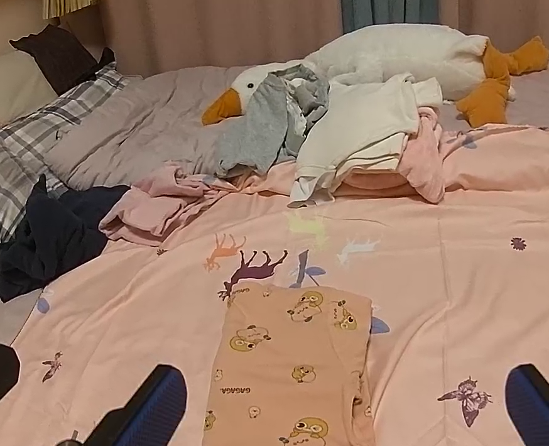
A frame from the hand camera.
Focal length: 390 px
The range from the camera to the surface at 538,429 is 2.8 in.
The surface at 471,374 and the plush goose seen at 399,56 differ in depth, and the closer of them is the surface at 471,374.
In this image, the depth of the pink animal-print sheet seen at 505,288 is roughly 17.7 in.
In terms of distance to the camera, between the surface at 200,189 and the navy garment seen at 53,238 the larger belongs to the surface at 200,189.
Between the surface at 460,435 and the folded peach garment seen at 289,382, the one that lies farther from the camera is the folded peach garment seen at 289,382.
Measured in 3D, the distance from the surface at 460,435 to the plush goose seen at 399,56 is 33.3 in.
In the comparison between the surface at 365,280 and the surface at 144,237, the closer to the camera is the surface at 365,280.
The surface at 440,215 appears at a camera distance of 23.5 in.
